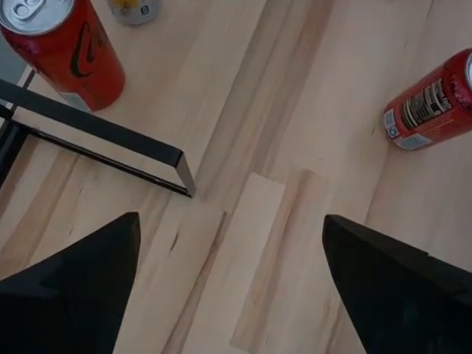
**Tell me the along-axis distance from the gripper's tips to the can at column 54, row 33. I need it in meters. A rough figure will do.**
0.14 meters.

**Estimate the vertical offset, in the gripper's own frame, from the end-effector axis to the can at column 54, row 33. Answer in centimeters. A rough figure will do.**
Up: 7 centimeters.

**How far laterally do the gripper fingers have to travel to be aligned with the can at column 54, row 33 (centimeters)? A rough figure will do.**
Left: 11 centimeters.

